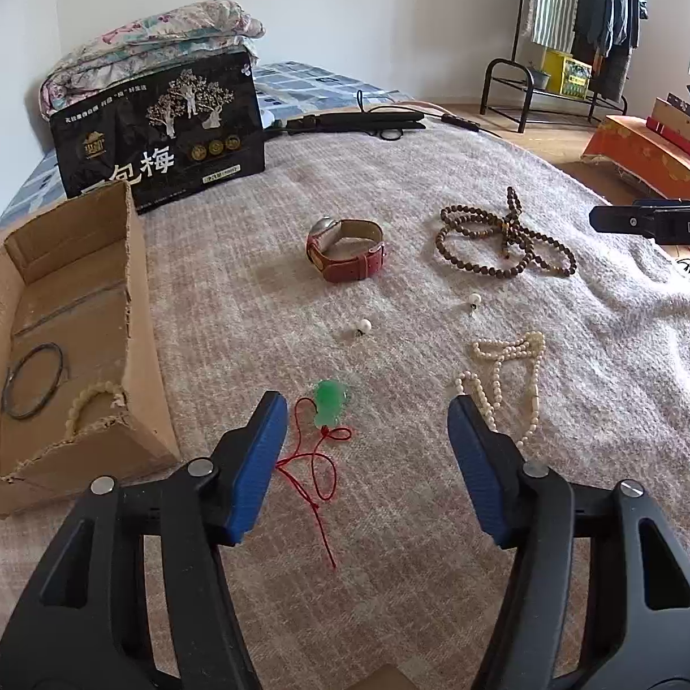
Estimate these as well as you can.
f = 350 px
Prompt: How far away does the black snack bag sit from the point where this was shot?
Response: 30.2cm.

Prompt: Could a parallel gripper set to 9cm close around the red-strapped watch? True or false?
Response: True.

